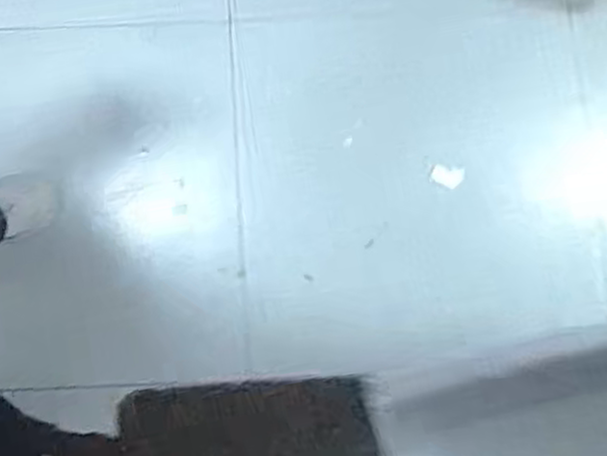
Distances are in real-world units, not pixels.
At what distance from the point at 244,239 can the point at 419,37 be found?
46.0 centimetres

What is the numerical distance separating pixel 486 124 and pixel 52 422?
857mm

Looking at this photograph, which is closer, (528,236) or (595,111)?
(528,236)

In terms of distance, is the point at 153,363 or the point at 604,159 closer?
the point at 153,363

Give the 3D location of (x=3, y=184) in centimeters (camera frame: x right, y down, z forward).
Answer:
(-48.6, -6.6, 114.3)

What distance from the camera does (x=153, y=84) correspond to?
1215mm

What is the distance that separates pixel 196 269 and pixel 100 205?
0.616ft

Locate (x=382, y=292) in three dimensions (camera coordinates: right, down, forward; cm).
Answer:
(11.5, 9.5, 120.9)

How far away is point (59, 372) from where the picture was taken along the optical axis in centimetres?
117.4

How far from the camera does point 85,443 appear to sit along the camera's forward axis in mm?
1157

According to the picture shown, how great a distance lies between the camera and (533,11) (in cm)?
135.0

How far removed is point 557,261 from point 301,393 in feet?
1.52

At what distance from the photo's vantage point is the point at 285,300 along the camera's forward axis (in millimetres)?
1223

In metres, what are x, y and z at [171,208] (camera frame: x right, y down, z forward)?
(-0.219, -0.031, 1.214)

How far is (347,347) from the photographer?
1210 millimetres

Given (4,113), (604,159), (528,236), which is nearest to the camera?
(4,113)

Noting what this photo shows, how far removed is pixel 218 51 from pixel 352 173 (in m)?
0.30

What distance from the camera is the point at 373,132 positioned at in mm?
1256

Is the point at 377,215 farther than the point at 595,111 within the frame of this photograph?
No

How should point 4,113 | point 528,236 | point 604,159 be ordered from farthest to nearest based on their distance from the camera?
point 604,159 > point 528,236 > point 4,113

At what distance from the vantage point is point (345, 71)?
1.27m

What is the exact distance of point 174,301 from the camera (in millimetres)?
1216

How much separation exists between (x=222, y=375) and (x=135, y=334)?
152mm
